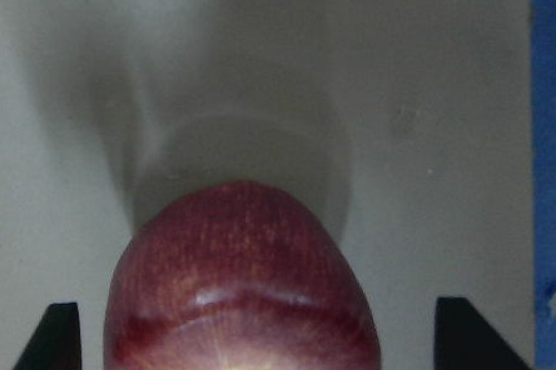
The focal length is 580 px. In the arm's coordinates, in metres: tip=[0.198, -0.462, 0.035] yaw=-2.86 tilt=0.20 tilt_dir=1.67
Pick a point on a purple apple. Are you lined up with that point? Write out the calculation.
Purple apple: at (237, 303)
Where the gripper would land: (253, 312)
Error right in the picture ≈ -0.005 m
Error up in the picture ≈ 0.012 m
Picture right, in the arm's axes = (cos(yaw), sin(yaw)) = (cos(-2.86), sin(-2.86)) = (-0.961, -0.278)
Picture up, in the arm's axes = (-sin(yaw), cos(yaw)) = (0.278, -0.961)
Move = error right × picture right + error up × picture up = -0.005 × (-0.961, -0.278) + 0.012 × (0.278, -0.961) = (0.008, -0.010) m
Goal = tip + move = (0.198, -0.462) + (0.008, -0.010) = (0.206, -0.472) m
Length of the move = √(0.008² + (-0.010)²) = 0.013 m
Lined up (within 0.02 m)? 0.013 < 0.02, so yes
